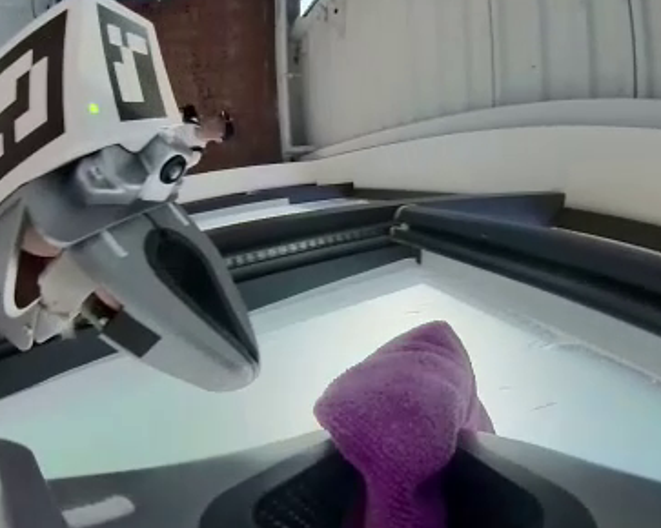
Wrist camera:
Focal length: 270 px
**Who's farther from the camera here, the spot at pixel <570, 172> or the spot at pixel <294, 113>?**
The spot at pixel <294, 113>.

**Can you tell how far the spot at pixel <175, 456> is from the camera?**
0.188 m.

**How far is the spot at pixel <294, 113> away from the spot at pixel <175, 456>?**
3.904 m.

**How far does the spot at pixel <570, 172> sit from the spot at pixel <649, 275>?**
0.877 m.

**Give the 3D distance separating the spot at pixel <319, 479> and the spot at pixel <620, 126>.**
1.120 m.

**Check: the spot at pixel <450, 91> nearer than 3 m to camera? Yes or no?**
Yes.

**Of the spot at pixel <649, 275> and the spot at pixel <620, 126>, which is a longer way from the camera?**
The spot at pixel <620, 126>.

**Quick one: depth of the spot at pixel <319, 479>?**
0.073 m.

